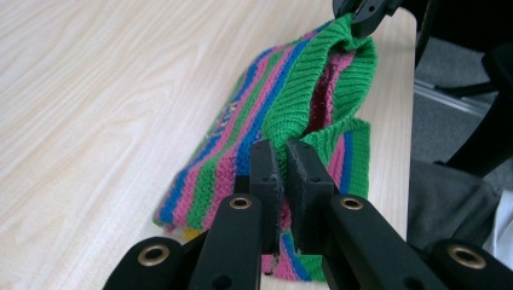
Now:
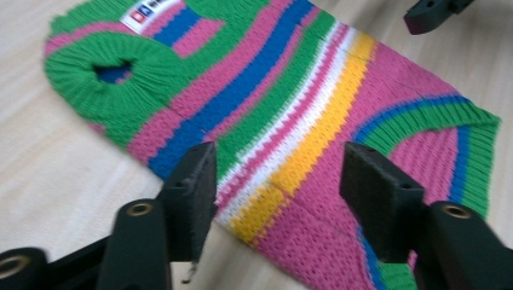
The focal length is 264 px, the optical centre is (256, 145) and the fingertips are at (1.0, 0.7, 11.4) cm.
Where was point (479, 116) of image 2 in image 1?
[356, 123]
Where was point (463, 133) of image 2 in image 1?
[348, 136]
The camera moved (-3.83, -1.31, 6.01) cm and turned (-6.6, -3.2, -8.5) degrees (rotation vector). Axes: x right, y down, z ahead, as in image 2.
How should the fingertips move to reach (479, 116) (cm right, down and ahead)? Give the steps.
Match in image 1: (356, 123)
Lens distortion: small
Without the rotation = (356, 123) rotated by (6.6, 3.2, 8.5) degrees = (379, 108)
Disparity in x = 379 - 479 = -100 px
Pixels from centre = 379 - 256 = 123 px
Depth = (focal length * move right - pixels from centre * move ahead) / disparity = (264 * (-3.83) - 123 * 6.01) / (-100) = (-1011.12 - 739.23) / (-100) = -1750.35 / (-100) = 17.5 cm
Right of the camera ≈ 15.0 cm
Down from the camera ≈ -1.9 cm
Offset = (right, down, depth) - fingertips = (15.0, -1.9, 17.5) - (1.0, 0.7, 11.4) = (14.0, -2.6, 6.1) cm
Between the fingers? no
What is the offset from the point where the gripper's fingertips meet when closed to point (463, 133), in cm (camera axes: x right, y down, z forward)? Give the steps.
Match in image 1: (348, 136)
Lens distortion: small
Without the rotation = (348, 136) rotated by (6.6, 3.2, 8.5) degrees = (368, 120)
Disparity in x = 368 - 463 = -95 px
Pixels from centre = 368 - 256 = 112 px
Depth = (focal length * move right - pixels from centre * move ahead) / disparity = (264 * (-3.83) - 112 * 6.01) / (-95) = (-1011.12 - 673.12) / (-95) = -1684.24 / (-95) = 17.7 cm
Right of the camera ≈ 14.1 cm
Down from the camera ≈ -0.8 cm
Offset = (right, down, depth) - fingertips = (14.1, -0.8, 17.7) - (1.0, 0.7, 11.4) = (13.1, -1.5, 6.3) cm
Between the fingers? no
